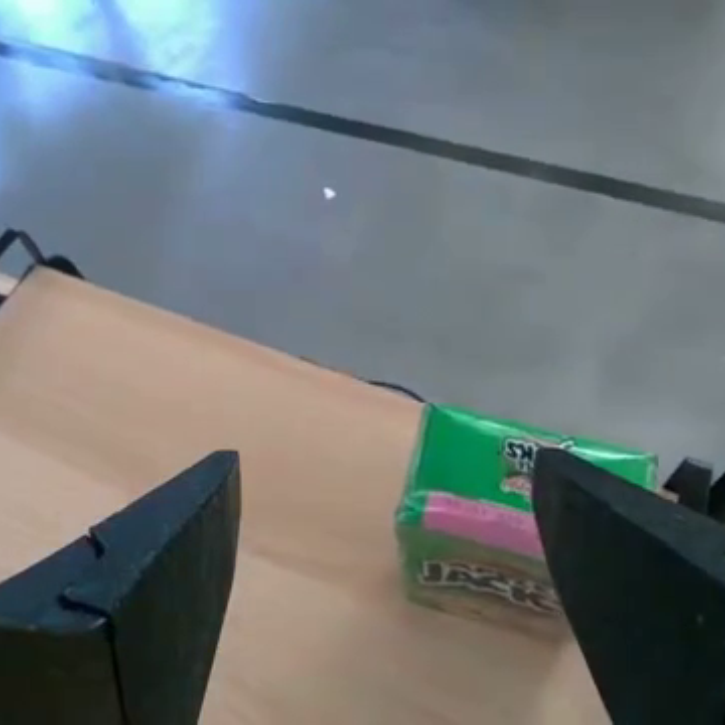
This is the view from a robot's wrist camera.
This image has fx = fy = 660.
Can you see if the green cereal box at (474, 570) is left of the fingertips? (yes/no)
no

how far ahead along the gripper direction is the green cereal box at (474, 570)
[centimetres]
The gripper's remaining advance to be level with the green cereal box at (474, 570) is 8.3 cm.

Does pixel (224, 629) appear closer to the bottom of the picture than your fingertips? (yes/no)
Yes.

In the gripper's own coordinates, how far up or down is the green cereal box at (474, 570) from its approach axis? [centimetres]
The gripper's vertical error to the green cereal box at (474, 570), expressed in its own frame, is 8.5 cm down.

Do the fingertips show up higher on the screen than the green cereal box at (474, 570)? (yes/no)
Yes.

